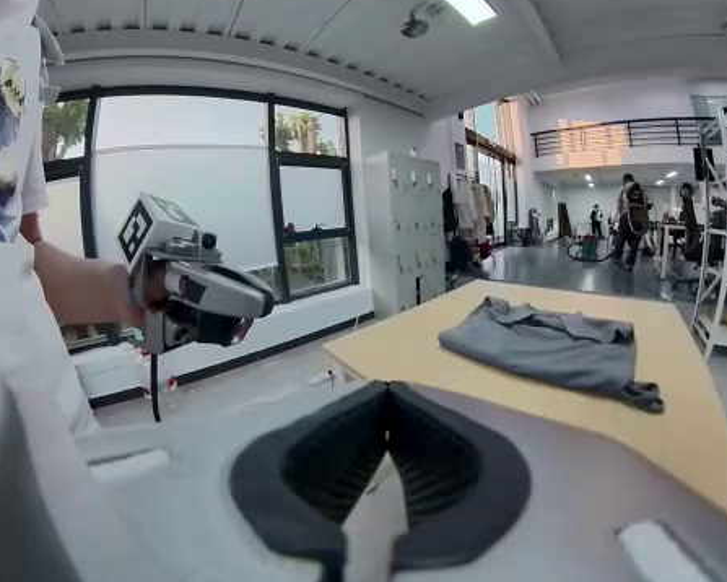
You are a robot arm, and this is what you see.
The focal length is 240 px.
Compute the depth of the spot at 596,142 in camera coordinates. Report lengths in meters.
approximately 3.9 m
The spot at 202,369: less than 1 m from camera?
no
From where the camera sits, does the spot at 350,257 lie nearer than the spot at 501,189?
yes
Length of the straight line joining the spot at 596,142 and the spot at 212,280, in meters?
approximately 8.0 m
